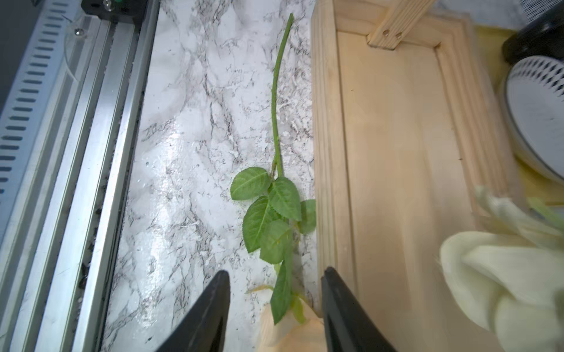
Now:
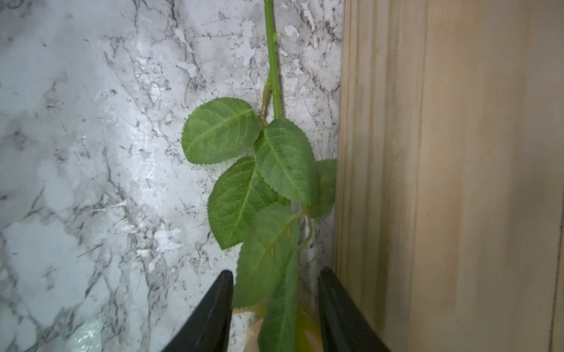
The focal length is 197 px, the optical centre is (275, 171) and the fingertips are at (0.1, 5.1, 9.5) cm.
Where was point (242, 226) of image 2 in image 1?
[260, 236]
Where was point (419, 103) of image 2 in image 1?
[344, 167]
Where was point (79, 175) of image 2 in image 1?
[176, 207]
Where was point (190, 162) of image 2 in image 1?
[233, 200]
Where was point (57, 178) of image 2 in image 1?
[165, 208]
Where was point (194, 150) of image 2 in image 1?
[237, 192]
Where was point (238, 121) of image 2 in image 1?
[260, 178]
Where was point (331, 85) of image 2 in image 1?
[309, 159]
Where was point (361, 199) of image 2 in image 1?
[326, 219]
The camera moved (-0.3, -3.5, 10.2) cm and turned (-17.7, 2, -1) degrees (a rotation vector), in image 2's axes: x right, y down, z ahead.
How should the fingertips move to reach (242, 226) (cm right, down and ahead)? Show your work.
Match in image 1: (260, 236)
Lens distortion: small, but non-square pixels can throw off triangulation
Depth ≈ 12.4 cm
Right of the camera ≈ -2.0 cm
Down from the camera ≈ 3.2 cm
Offset = (right, down, depth) - fingertips = (-2.0, 3.2, 12.4) - (0.1, 5.1, 9.5) = (-2.1, -1.9, 2.9) cm
Would the fingertips close on that exact spot? no
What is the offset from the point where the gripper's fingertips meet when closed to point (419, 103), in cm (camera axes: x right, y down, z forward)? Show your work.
Match in image 1: (344, 167)
Lens distortion: small
Corrected for the turn = (344, 167) rotated by (17.7, -2, 1) degrees = (340, 105)
Disparity in x = 340 - 419 = -79 px
Pixels from centre = 340 - 275 = 65 px
Depth = (focal length × move right - pixels from centre × move ahead) / disparity = (197 × (-0.3) - 65 × 10.2) / (-79) = (-59.1 - 663) / (-79) = -722.1 / (-79) = 9.1 cm
Right of the camera ≈ 6.7 cm
Down from the camera ≈ -2.9 cm
Offset = (right, down, depth) - fingertips = (6.7, -2.9, 9.1) - (0.1, 5.1, 9.5) = (6.6, -8.0, -0.4) cm
Would the fingertips close on that exact spot? no
